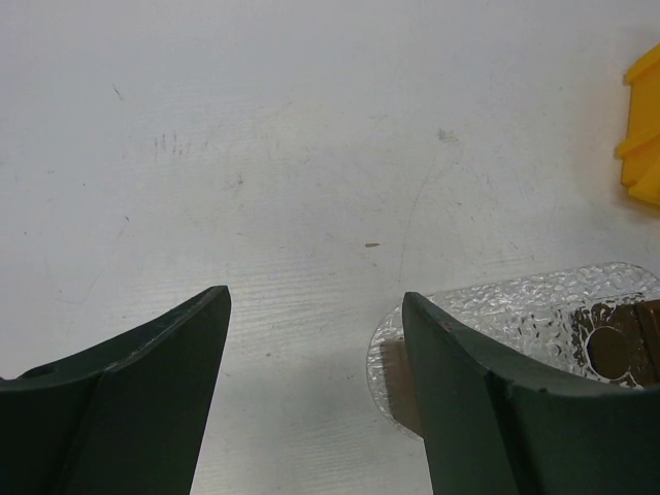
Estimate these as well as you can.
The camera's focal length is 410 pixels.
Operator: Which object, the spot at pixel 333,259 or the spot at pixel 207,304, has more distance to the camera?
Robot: the spot at pixel 333,259
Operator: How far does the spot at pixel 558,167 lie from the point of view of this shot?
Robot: 38.6 cm
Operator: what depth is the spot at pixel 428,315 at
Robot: 11.4 cm
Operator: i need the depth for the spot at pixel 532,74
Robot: 40.6 cm
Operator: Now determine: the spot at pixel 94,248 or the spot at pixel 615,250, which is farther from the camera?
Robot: the spot at pixel 615,250
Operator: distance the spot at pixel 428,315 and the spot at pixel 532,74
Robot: 39.6 cm
